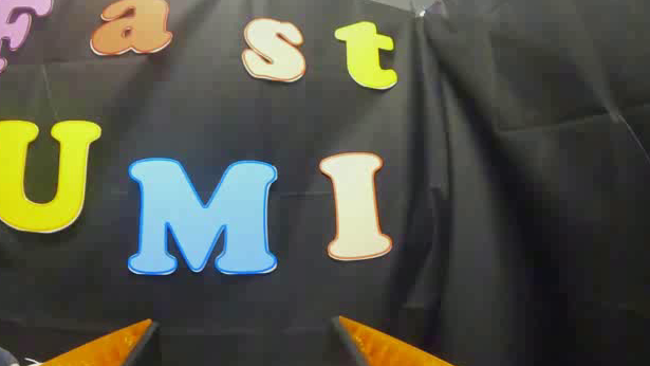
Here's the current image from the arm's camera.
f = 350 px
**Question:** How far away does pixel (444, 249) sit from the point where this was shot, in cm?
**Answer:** 93.2 cm, roughly.

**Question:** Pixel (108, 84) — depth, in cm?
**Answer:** 74.5 cm from the camera.

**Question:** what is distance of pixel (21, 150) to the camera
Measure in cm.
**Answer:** The camera is 62.2 cm from pixel (21, 150).

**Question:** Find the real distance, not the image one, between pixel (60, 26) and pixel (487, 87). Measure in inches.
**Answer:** Just about 48.7 in.

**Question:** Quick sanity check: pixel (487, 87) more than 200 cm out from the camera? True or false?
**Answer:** false

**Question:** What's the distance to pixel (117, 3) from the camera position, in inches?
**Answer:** It's about 31.4 in away.

